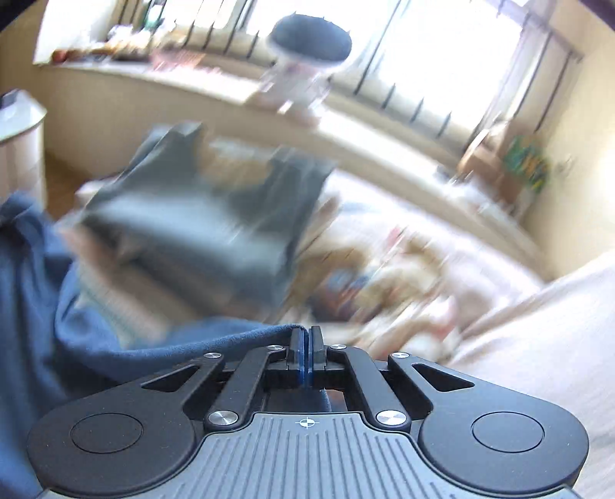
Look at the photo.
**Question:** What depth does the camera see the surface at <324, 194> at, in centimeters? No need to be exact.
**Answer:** 33 cm, roughly.

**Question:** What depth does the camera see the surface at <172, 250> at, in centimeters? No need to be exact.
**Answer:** 27 cm, roughly.

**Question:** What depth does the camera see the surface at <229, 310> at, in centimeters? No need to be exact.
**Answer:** 28 cm, roughly.

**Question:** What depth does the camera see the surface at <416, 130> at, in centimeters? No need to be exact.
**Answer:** 98 cm, roughly.

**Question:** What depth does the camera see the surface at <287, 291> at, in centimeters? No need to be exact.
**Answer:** 30 cm, roughly.

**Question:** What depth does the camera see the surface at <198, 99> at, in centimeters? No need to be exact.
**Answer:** 61 cm, roughly.

